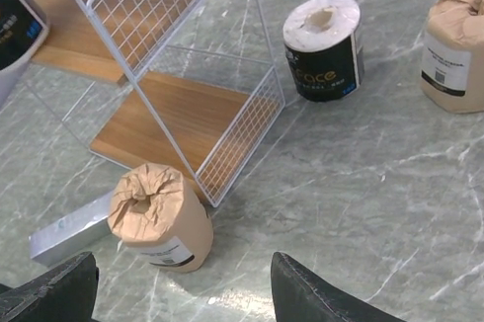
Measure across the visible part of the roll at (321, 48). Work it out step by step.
Real size: about 9.7 cm
Opposite edges: (286, 50), (360, 46)
Size in pixels = sqrt((360 - 286)^2 + (50 - 46)^2) = 74 px
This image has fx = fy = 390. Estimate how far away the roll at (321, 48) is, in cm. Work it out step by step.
Distance from the camera = focal length * real size / size in pixels = 390 * 9.7 / 74 = 51.1 cm
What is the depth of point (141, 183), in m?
0.47
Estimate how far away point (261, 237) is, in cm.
50.9
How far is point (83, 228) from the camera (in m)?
0.58
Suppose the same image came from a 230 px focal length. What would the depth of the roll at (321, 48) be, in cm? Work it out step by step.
Distance from the camera = focal length * real size / size in pixels = 230 * 9.7 / 74 = 30.1 cm
